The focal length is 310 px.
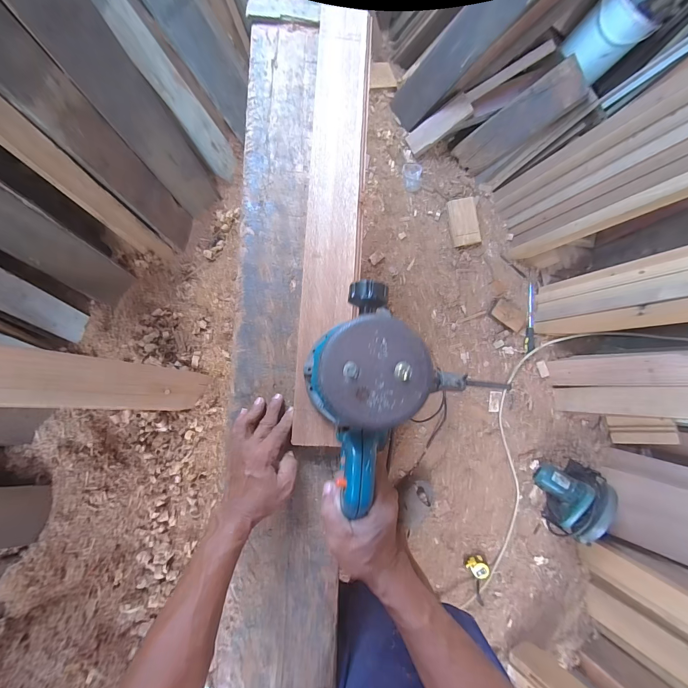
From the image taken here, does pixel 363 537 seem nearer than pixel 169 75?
Yes

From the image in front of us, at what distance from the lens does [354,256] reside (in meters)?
0.491

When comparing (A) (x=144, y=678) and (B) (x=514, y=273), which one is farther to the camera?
(B) (x=514, y=273)

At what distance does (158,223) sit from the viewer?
86.6 cm

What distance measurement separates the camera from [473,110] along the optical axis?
1047 millimetres

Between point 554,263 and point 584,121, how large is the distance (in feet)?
1.458

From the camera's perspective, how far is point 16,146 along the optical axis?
1.956 feet

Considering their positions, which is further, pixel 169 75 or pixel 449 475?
pixel 449 475

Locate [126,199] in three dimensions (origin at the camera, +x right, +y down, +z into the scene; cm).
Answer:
(-53.5, -35.6, 77.1)

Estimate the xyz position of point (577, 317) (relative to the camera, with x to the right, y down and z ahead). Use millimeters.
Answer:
(795, -91, 1065)

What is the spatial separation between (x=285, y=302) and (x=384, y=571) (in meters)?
0.386

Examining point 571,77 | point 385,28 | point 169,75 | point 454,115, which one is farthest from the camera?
point 385,28

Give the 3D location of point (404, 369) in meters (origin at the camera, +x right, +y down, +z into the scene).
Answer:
(0.053, 0.022, 0.273)

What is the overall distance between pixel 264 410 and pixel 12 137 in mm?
704

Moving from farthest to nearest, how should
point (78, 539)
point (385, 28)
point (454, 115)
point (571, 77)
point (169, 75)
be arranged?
point (385, 28) > point (454, 115) > point (571, 77) > point (169, 75) > point (78, 539)

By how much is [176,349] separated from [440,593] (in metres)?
1.186

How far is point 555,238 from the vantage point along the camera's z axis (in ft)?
3.512

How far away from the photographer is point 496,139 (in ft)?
3.494

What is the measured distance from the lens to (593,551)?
111.7cm

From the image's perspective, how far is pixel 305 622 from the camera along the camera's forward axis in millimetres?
459

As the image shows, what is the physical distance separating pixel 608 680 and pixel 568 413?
87.1 cm

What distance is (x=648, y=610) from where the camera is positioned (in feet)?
3.310

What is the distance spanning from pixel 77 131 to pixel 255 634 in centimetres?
96.7
